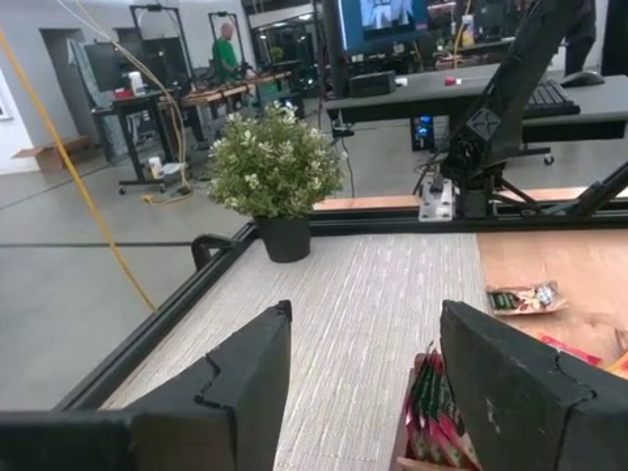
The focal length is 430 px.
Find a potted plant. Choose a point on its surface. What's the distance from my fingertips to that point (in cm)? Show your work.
Where the fingertips would meet: at (361, 313), depth ~ 11.0 cm
Potted plant: at (276, 172), depth ~ 53.2 cm
Ahead = object depth - fingertip depth = 53.2 - 11.0 = 42.2 cm
Right of the fingertips ~ -6.8 cm
Down from the fingertips ~ -10.3 cm
Distance = sqrt(ahead**2 + right**2 + down**2) = sqrt(42.2**2 + (-6.8)**2 + (-10.3)**2) = 44.0 cm
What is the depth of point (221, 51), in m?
4.938
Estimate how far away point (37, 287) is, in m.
2.722
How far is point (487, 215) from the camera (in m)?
0.636
